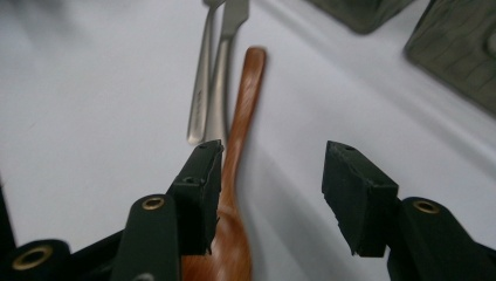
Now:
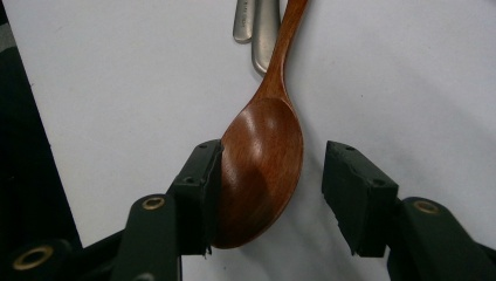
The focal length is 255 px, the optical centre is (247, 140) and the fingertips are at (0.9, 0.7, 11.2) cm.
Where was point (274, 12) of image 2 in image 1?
[223, 114]
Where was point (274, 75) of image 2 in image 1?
[226, 187]
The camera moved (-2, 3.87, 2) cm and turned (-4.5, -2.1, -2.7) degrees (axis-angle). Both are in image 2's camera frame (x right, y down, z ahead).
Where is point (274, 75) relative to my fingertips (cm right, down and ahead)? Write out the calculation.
Match in image 1: (226, 187)
Lens distortion: small
With the camera's turn undone = (226, 187) rotated by (4.5, 2.1, 2.7) degrees = (234, 166)
Disparity in y = 166 − 75 = 91 px
Pixels from centre = 166 − 140 = 26 px
Depth = (focal length × move down − pixels from centre × move ahead) ÷ disparity = (255 × 3.87 − 26 × 2) ÷ 91 = (986.85 − 52) ÷ 91 = 934.85 ÷ 91 = 10.3 cm
Right of the camera = (x − centre x) × depth ÷ focal length = (274 − 247) × 10.3 ÷ 255 = 1.1 cm
Down from the camera = (y − centre y) × depth ÷ focal length = (75 − 140) × 10.3 ÷ 255 = -2.6 cm
From the fingertips = (right, down, depth) − fingertips = (1.1, -2.6, 10.3) − (0.9, 0.7, 11.2) = (0.2, -3.3, -0.9) cm
Between the fingers? no
